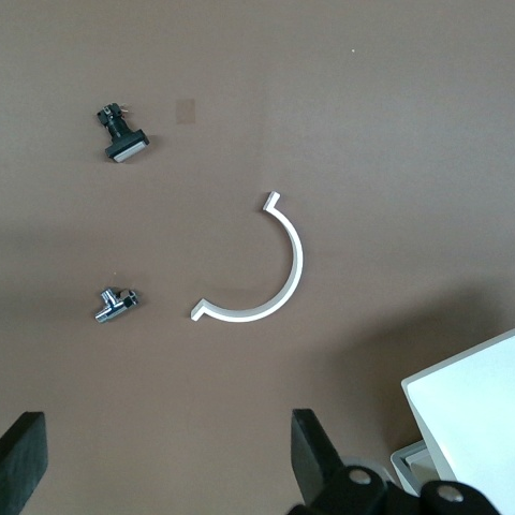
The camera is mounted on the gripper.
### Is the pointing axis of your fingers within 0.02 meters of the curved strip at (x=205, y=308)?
No.

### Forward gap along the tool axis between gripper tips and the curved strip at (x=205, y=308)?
0.376 meters.

